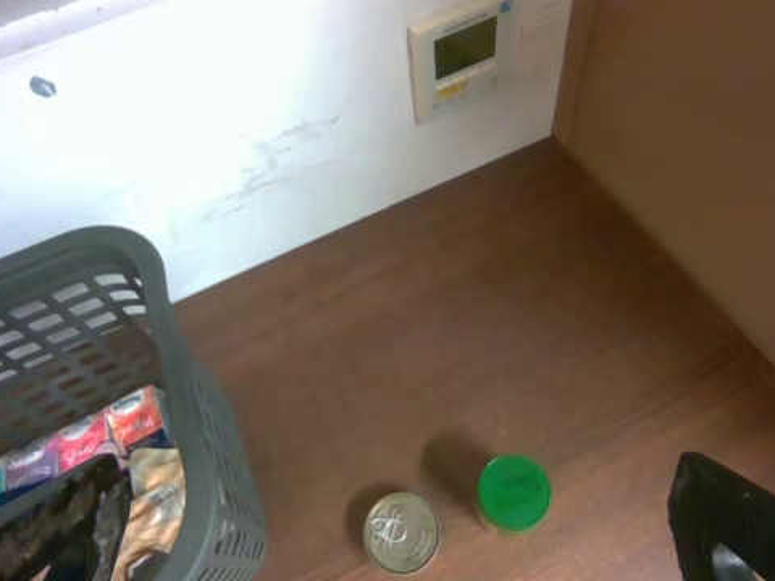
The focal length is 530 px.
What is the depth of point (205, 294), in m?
0.72
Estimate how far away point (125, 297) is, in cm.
46.9
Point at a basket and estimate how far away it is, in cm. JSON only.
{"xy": [39, 336], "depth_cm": 46.5}
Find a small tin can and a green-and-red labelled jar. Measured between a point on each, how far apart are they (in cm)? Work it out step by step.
Small tin can: at (401, 525), depth: about 51.8 cm
Green-and-red labelled jar: at (512, 481), depth: about 48.1 cm
Offset in the image plane: about 11.7 cm
Depth offset = 51.8 - 48.1 = 3.7 cm
Straight-line distance = sqrt(offset in the image plane^2 + depth offset^2) = sqrt(11.7^2 + 3.7^2) = 12.3 cm
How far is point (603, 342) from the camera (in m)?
0.63
